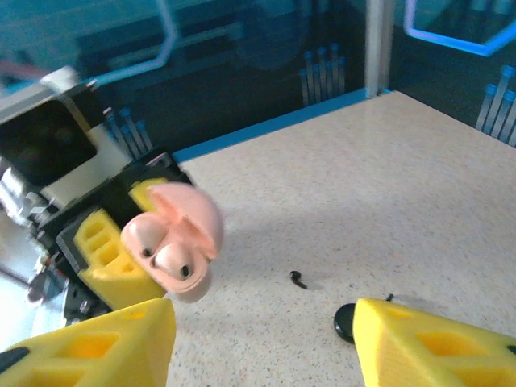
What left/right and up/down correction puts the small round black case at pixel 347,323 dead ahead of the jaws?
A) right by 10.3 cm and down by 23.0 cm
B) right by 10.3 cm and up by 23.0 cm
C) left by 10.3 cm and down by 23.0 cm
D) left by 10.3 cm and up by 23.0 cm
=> A) right by 10.3 cm and down by 23.0 cm
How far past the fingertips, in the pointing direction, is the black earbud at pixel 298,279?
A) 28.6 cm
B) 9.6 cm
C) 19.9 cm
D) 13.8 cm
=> A) 28.6 cm
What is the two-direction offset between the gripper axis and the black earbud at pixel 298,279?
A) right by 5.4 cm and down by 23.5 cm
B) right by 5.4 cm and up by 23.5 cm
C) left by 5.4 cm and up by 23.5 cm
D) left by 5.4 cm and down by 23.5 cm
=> A) right by 5.4 cm and down by 23.5 cm
